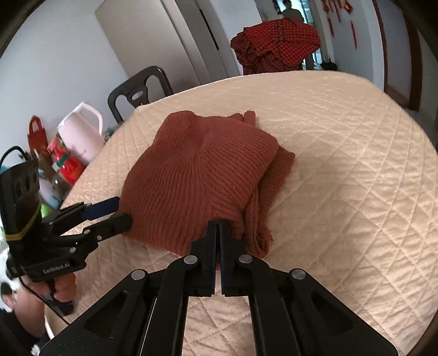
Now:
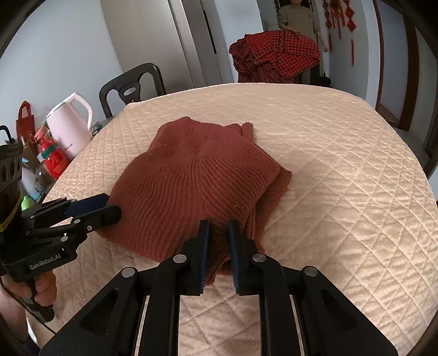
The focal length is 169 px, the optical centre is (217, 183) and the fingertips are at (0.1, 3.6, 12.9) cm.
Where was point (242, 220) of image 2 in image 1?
[243, 202]
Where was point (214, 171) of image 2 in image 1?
[216, 159]
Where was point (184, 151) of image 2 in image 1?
[188, 145]
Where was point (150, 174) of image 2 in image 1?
[157, 170]
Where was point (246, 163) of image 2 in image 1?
[247, 149]
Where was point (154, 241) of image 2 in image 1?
[163, 231]
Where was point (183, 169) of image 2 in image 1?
[187, 161]
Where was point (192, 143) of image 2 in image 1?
[196, 137]
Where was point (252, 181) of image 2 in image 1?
[253, 164]
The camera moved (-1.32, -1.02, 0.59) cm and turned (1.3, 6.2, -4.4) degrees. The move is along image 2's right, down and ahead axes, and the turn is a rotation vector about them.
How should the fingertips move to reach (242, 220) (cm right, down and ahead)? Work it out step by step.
Same point in image 1: (243, 202)
Lens distortion: small
With the camera's turn undone = (243, 202) rotated by (-1.3, -6.2, 4.4) degrees = (223, 207)
Parallax in x = 223 - 242 = -19 px
Pixels from centre = 223 - 217 = 6 px
Depth = (focal length × move right - pixels from centre × move ahead) / parallax = (169 × (-1.32) - 6 × 0.59) / (-19) = (-223.08 - 3.54) / (-19) = -226.62 / (-19) = 11.9 cm
Right of the camera = (x - centre x) × depth / focal length = (242 - 217) × 11.9 / 169 = 1.8 cm
Down from the camera = (y - centre y) × depth / focal length = (220 - 183) × 11.9 / 169 = 2.6 cm
From the fingertips = (right, down, depth) - fingertips = (1.8, 2.6, 11.9) - (0.1, 3.6, 12.9) = (1.7, -1.0, -1.0) cm
If I closed now, would that point be between the fingertips? maybe
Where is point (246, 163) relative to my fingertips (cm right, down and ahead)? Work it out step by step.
Same point in image 1: (247, 149)
Lens distortion: small
With the camera's turn undone = (247, 149) rotated by (-1.3, -6.2, 4.4) degrees = (231, 155)
Parallax in x = 231 - 246 = -15 px
Pixels from centre = 231 - 217 = 14 px
Depth = (focal length × move right - pixels from centre × move ahead) / parallax = (169 × (-1.32) - 14 × 0.59) / (-15) = (-223.08 - 8.26) / (-15) = -231.34 / (-15) = 15.4 cm
Right of the camera = (x - centre x) × depth / focal length = (246 - 217) × 15.4 / 169 = 2.6 cm
Down from the camera = (y - centre y) × depth / focal length = (163 - 183) × 15.4 / 169 = -1.8 cm
From the fingertips = (right, down, depth) - fingertips = (2.6, -1.8, 15.4) - (0.1, 3.6, 12.9) = (2.5, -5.4, 2.5) cm
If I closed now, would that point be between the fingertips? no
